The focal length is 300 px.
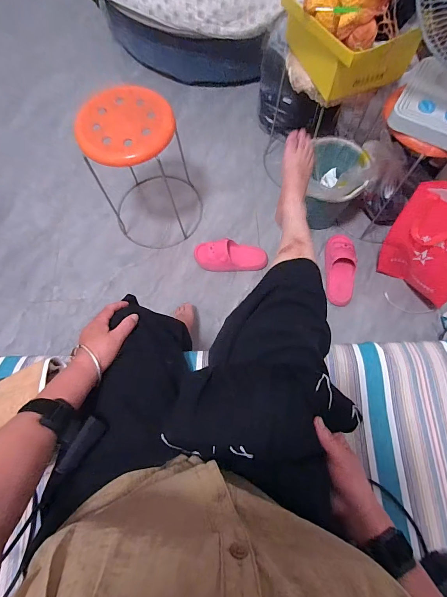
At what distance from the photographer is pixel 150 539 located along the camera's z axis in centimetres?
21.5

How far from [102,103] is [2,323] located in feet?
2.769

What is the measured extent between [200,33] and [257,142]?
51.4cm

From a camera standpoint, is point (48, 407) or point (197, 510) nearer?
point (197, 510)

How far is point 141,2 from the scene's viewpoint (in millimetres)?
1313

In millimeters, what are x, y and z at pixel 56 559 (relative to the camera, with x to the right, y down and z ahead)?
(-111, 174, 203)

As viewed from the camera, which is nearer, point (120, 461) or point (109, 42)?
point (120, 461)

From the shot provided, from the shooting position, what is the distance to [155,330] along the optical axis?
51.6 cm

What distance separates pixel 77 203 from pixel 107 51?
1148 millimetres

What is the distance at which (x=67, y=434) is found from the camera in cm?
39.6

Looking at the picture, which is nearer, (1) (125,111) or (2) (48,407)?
(2) (48,407)

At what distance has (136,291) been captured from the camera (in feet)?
3.750

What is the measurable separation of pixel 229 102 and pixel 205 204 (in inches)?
24.76

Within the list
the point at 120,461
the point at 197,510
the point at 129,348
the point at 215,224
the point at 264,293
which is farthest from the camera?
the point at 215,224

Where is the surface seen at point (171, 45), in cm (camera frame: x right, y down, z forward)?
(-25.2, -123.0, 148.4)

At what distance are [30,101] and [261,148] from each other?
1.251 meters

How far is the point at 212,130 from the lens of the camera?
1429 mm

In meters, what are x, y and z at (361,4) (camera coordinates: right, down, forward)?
(0.334, -0.707, 0.731)

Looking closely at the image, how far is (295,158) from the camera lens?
0.734m

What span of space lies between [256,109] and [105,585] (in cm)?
169.1

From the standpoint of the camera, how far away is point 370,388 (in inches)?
20.53

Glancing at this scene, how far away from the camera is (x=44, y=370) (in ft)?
1.576

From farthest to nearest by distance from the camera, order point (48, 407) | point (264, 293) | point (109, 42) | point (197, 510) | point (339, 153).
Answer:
point (109, 42) > point (339, 153) > point (264, 293) > point (48, 407) > point (197, 510)
